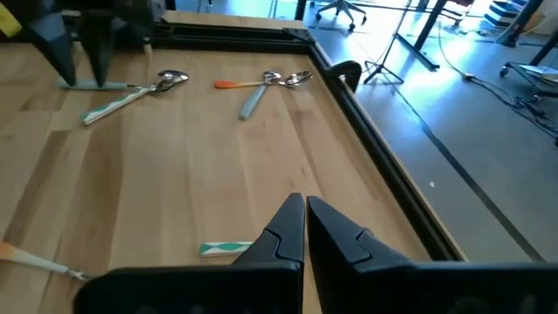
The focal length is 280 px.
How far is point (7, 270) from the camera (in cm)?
23.2
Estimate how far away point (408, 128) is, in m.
2.019
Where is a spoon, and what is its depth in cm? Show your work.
Location: (171, 77)
Endpoints: (83, 121), (182, 72)
Apparent span = √((182 - 83)² + (121 - 72)²) = 110 px
True span ≈ 16.7 cm
Depth = focal length × true span / apparent span = 280 × 16.7 / 110 = 42.5 cm
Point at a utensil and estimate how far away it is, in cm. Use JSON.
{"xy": [12, 254], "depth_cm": 24.0}
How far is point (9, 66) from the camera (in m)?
0.410
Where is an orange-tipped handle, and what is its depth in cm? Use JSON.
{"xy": [221, 84], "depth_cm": 46.8}
